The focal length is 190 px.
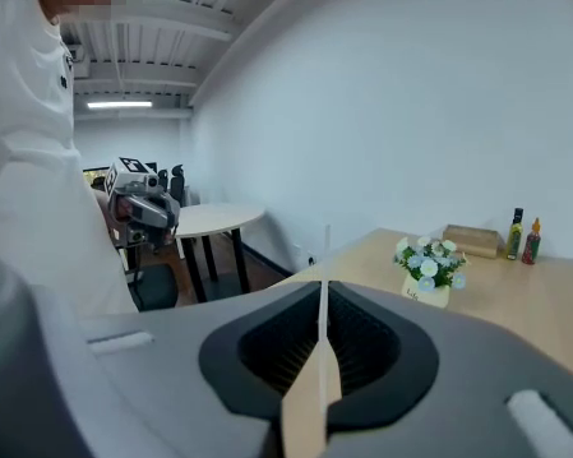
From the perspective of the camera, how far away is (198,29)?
57.00 inches

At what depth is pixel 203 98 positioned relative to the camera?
3119mm

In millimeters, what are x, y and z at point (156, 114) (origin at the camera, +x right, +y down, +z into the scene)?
(-3407, -2651, 3952)

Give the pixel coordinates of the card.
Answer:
[323,285]

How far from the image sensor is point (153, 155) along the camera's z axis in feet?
14.82

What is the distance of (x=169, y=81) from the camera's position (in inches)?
114.42

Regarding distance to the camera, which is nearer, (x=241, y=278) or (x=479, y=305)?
(x=479, y=305)

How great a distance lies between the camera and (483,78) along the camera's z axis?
1.234ft

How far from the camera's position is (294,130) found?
1.41m

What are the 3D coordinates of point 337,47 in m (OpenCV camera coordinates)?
(0.288, -1.163, 0.870)

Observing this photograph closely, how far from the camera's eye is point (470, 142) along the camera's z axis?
535 mm

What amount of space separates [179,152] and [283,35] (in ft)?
15.26

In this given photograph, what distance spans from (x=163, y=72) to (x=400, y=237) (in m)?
4.72

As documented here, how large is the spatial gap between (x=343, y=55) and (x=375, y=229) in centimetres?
113.4

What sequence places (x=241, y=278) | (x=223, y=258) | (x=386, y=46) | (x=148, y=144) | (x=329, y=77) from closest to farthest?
1. (x=386, y=46)
2. (x=329, y=77)
3. (x=241, y=278)
4. (x=223, y=258)
5. (x=148, y=144)

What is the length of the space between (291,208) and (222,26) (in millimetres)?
2376

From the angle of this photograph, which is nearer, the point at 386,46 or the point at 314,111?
the point at 386,46

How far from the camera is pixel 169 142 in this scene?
180.79 inches
